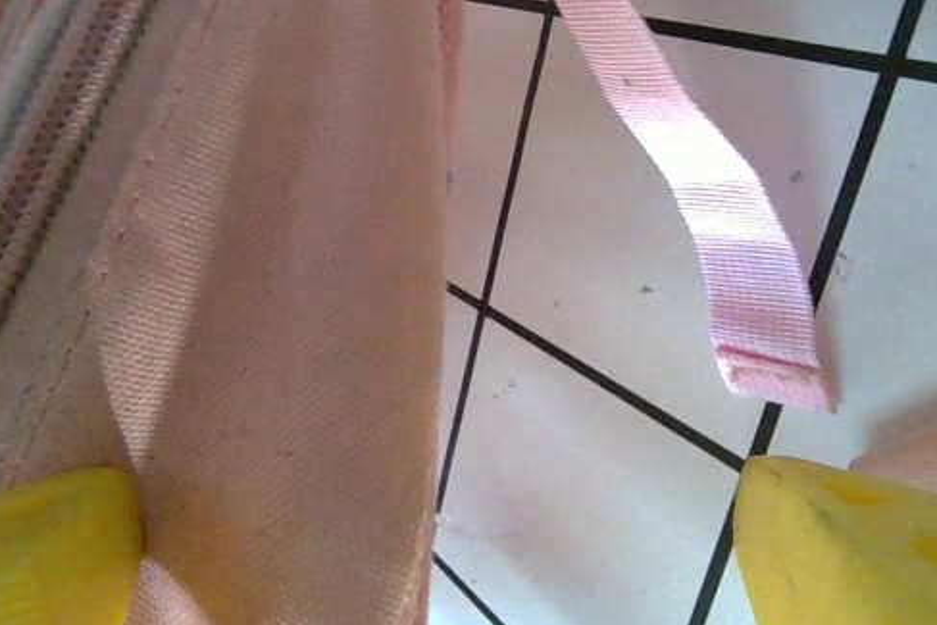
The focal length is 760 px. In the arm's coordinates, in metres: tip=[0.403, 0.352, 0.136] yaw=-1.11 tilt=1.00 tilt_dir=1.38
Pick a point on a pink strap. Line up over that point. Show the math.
Pink strap: at (751, 270)
Where the gripper would land: (431, 501)
Gap right in the picture ≈ -0.020 m (as if seen from straight overhead; perspective puts the point's pixel right of the landing spot)
Gap up in the picture ≈ 0.028 m
Picture right, in the arm's axes = (cos(yaw), sin(yaw)) = (cos(-1.11), sin(-1.11)) = (0.445, -0.896)
Picture up, in the arm's axes = (-sin(yaw), cos(yaw)) = (0.896, 0.445)
Move = gap right · picture right + gap up · picture up = -0.020 · (0.445, -0.896) + 0.028 · (0.896, 0.445) = (0.016, 0.030) m
Goal = tip + move = (0.403, 0.352) + (0.016, 0.030) = (0.419, 0.382) m
Distance to move = √(0.016² + 0.030²) = 0.034 m
Lined up already (within 0.02 m)? 0.034 ≥ 0.02, so no
